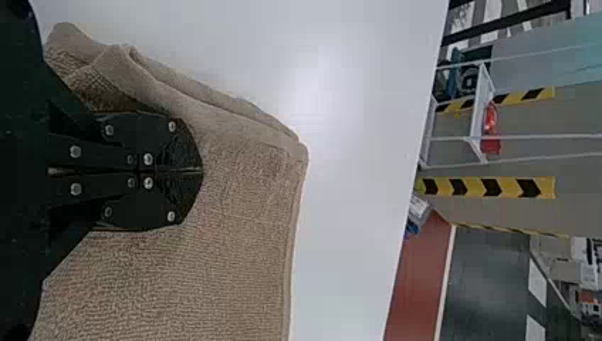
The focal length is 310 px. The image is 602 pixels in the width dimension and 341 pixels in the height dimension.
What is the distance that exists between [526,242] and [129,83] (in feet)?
20.80

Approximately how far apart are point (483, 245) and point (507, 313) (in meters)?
1.50

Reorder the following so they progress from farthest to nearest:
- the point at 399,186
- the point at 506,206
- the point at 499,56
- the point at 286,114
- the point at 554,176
the point at 499,56, the point at 506,206, the point at 554,176, the point at 399,186, the point at 286,114

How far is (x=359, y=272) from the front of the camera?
367 millimetres

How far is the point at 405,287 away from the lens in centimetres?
214.6

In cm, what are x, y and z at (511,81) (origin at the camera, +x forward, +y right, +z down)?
(207.3, 139.9, -59.4)

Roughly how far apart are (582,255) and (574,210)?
6.47 metres

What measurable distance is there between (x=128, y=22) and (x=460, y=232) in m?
3.25

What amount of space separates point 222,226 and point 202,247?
0.75 inches

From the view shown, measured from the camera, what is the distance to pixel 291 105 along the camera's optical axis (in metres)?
0.29

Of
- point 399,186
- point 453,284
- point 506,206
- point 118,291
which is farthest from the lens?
point 453,284

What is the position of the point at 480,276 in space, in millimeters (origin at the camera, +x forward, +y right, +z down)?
(3340, 1911, 1170)

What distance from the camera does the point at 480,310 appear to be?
331.3 centimetres

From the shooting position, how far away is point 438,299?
2.52 metres

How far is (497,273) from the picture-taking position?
3.80 m

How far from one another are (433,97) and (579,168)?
99.9 cm

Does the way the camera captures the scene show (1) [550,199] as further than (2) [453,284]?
No

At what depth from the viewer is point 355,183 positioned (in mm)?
365

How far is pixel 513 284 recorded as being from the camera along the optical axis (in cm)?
438.5

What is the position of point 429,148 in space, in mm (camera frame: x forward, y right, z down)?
(2224, 895, -150)

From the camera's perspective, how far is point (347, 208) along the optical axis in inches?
13.85

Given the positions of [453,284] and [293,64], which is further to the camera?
[453,284]

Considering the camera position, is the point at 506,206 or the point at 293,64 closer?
the point at 293,64
